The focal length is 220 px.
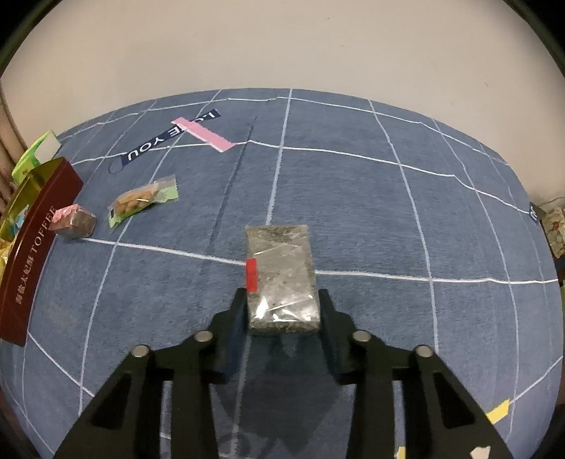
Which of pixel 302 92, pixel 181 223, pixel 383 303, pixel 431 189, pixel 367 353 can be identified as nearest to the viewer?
pixel 367 353

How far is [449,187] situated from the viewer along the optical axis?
0.182 metres

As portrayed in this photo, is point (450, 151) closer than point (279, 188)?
No

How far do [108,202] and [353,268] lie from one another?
0.763ft

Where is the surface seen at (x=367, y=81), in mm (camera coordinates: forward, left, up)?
(257, -136, 251)

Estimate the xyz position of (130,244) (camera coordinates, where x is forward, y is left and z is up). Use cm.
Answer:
(14.4, 12.1, -0.3)

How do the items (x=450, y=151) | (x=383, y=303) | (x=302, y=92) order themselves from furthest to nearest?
(x=302, y=92) → (x=450, y=151) → (x=383, y=303)

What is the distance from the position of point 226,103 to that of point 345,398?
348 mm

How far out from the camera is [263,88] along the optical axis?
0.289m

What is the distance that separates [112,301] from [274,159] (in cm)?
18.1

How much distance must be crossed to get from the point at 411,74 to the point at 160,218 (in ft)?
1.310

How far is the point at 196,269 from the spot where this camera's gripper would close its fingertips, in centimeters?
6.0

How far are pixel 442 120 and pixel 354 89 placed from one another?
0.179 meters

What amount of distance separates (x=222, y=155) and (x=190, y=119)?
0.111 meters

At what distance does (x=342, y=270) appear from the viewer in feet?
0.446

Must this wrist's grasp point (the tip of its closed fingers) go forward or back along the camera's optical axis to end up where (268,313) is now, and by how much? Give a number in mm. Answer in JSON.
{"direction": "back", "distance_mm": 33}

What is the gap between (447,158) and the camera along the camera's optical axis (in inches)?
8.33

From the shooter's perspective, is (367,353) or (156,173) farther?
(156,173)

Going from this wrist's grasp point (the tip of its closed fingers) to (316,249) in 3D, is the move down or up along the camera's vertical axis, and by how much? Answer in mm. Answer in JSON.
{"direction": "up", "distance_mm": 30}

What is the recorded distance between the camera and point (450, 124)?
269 mm

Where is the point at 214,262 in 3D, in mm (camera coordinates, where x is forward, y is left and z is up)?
(138, 44, -15)

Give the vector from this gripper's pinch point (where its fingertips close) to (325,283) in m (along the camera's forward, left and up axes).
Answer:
(0.002, -0.026, 0.010)

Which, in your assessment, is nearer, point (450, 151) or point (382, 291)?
point (382, 291)

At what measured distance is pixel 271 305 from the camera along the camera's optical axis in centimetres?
9.9

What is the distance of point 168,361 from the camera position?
0.209 feet

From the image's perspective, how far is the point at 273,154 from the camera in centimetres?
19.4

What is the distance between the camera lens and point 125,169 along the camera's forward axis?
0.193 metres
